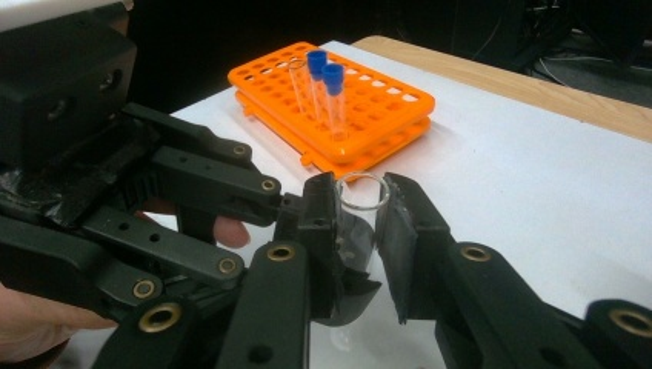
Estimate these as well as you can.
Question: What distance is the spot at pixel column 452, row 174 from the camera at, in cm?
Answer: 30.9 cm

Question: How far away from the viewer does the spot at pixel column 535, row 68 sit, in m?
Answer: 1.616 m

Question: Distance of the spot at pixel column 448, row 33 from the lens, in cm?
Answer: 142.0 cm

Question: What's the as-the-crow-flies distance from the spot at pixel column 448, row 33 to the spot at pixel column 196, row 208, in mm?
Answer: 1548 mm

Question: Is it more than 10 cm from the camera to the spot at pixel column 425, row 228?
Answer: Nope

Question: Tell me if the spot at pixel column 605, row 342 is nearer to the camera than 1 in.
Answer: Nope

